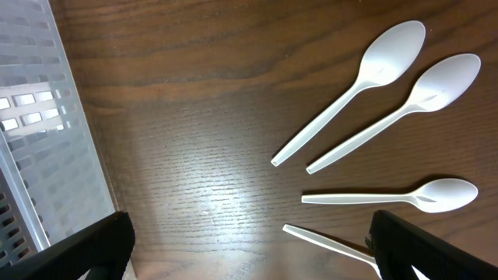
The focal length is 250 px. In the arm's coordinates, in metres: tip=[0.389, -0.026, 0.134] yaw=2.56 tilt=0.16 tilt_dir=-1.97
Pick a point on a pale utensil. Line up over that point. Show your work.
Pale utensil: pixel (445, 194)
Going straight down, the gripper lands at: (252, 134)
Offset right in the picture ≈ 0.185 m
Offset up in the picture ≈ -0.056 m
Picture right, in the arm's axes = (cos(yaw), sin(yaw)) = (cos(2.56), sin(2.56)) = (-0.836, 0.549)
Picture up, in the arm's axes = (-sin(yaw), cos(yaw)) = (-0.549, -0.836)
Move = offset right × picture right + offset up × picture up = 0.185 × (-0.836, 0.549) + (-0.056) × (-0.549, -0.836) = (-0.124, 0.148) m
Goal = tip + move = (0.389, -0.026) + (-0.124, 0.148) = (0.265, 0.122) m
Length of the move = √((-0.124)² + 0.148²) = 0.193 m
Lined up already (within 0.02 m)? 0.193 ≥ 0.02, so no
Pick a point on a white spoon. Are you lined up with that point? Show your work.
White spoon: pixel (390, 55)
Going straight down, the gripper lands at: (252, 134)
Offset right in the picture ≈ 0.112 m
Offset up in the picture ≈ 0.070 m
Picture right, in the arm's axes = (cos(yaw), sin(yaw)) = (cos(2.56), sin(2.56)) = (-0.836, 0.549)
Picture up, in the arm's axes = (-sin(yaw), cos(yaw)) = (-0.549, -0.836)
Move = offset right × picture right + offset up × picture up = 0.112 × (-0.836, 0.549) + 0.070 × (-0.549, -0.836) = (-0.132, 0.003) m
Goal = tip + move = (0.389, -0.026) + (-0.132, 0.003) = (0.257, -0.023) m
Length of the move = √((-0.132)² + 0.003²) = 0.132 m
Lined up (within 0.02 m)? 0.132 ≥ 0.02, so no
